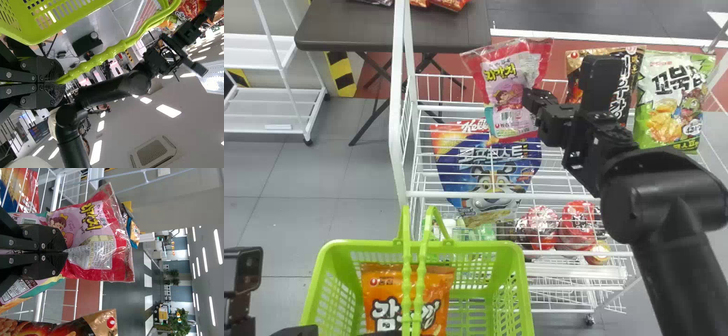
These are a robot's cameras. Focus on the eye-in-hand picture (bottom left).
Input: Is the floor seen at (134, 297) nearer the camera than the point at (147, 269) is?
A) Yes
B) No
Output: A)
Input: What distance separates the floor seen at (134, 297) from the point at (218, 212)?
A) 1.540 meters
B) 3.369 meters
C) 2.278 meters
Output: B)
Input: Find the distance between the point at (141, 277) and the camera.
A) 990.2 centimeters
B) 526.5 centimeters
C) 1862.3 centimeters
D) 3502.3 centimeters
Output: B)
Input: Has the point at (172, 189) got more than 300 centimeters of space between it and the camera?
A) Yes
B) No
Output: B)
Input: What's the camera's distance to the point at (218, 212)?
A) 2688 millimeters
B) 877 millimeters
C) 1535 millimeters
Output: C)
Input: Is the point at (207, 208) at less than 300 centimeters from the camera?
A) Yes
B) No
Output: A)
